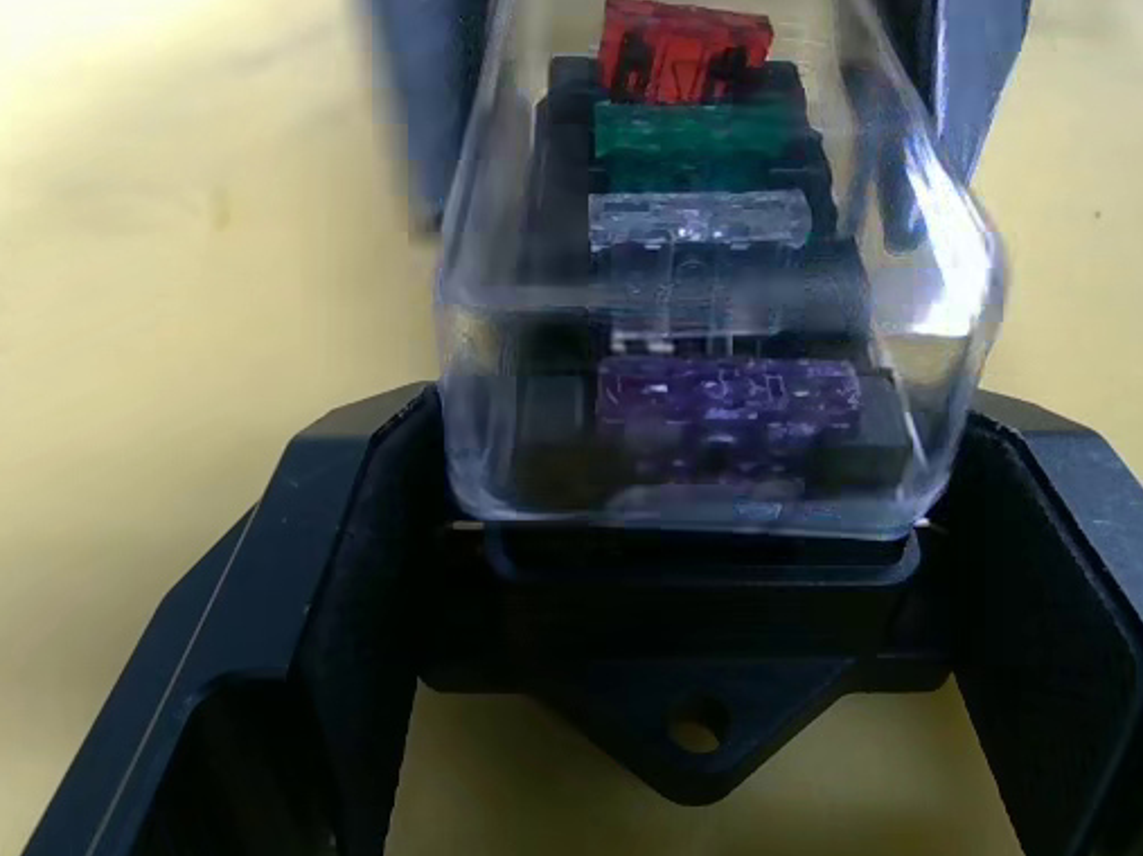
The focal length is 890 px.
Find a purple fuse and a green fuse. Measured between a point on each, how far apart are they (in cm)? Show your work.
Purple fuse: pixel (702, 420), depth ≈ 6.9 cm
Green fuse: pixel (661, 149), depth ≈ 8.7 cm
Gap in the image plane ≈ 2.5 cm
Depth gap = 8.7 - 6.9 = 1.8 cm
Total distance = sqrt(gap in the image plane^2 + depth gap^2) = sqrt(2.5^2 + 1.8^2) = 3.1 cm
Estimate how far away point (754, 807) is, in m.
0.084
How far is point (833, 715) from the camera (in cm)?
8.7
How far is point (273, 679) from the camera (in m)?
0.056
